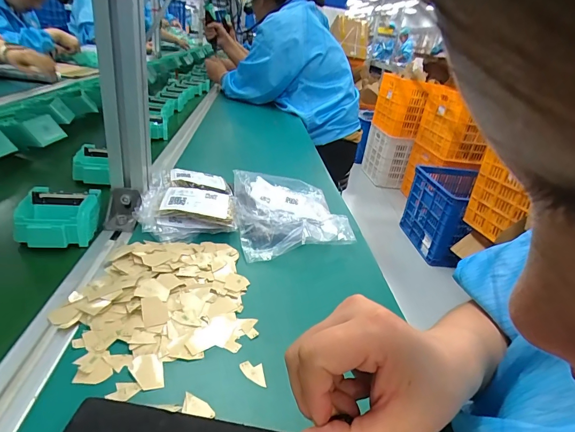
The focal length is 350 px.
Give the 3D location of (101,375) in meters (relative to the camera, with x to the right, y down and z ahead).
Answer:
(-0.135, 0.116, 0.257)

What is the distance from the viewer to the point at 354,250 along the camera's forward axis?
44.8cm

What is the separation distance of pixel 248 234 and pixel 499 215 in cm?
134.7

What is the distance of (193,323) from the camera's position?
312 millimetres

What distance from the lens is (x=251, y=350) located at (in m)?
0.300

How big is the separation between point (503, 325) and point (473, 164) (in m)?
1.996

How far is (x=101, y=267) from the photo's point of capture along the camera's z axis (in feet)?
1.179

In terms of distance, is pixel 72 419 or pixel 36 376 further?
pixel 36 376

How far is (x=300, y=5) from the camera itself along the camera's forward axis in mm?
1156

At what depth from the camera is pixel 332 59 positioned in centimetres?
118.5

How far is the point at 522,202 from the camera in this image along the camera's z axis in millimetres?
1311

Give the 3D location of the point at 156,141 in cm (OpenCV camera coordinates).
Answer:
(-27.8, -15.7, 74.6)

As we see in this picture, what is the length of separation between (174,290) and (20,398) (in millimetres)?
134

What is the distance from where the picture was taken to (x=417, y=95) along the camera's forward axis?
2336 mm

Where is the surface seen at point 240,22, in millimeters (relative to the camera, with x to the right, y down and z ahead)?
(-239, -977, 1780)

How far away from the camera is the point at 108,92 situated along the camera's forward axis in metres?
0.467

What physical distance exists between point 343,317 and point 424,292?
2.467 metres

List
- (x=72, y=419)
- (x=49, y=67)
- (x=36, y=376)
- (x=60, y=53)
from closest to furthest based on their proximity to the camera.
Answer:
1. (x=72, y=419)
2. (x=36, y=376)
3. (x=49, y=67)
4. (x=60, y=53)

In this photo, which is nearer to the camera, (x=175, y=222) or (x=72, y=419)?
(x=72, y=419)

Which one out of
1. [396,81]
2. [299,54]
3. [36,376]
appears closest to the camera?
[36,376]

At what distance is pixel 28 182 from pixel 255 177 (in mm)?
333

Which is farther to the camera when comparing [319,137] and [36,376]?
[319,137]

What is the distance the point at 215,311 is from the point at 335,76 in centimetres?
108.3
